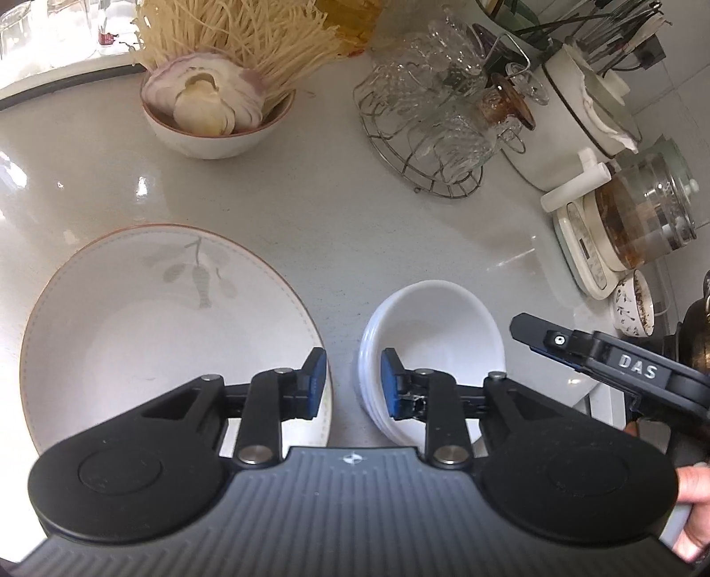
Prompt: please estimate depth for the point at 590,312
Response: 42.5 cm

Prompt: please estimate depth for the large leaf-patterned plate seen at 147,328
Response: 18.3 cm

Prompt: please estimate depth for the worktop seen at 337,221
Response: 27.8 cm

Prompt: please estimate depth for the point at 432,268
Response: 30.7 cm

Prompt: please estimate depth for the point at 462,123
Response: 25.2 cm

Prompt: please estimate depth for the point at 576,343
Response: 15.7 cm

